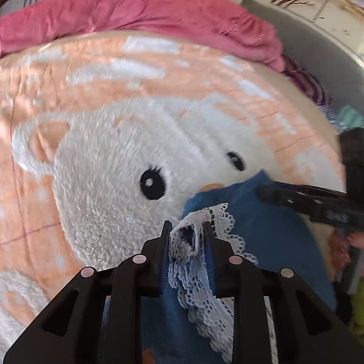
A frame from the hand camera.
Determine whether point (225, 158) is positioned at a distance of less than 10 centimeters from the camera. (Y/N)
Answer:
N
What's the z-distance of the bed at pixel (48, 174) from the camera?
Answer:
12.2 centimeters
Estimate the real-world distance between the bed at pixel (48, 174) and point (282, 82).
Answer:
93.7 centimeters
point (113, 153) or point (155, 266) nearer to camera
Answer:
point (155, 266)
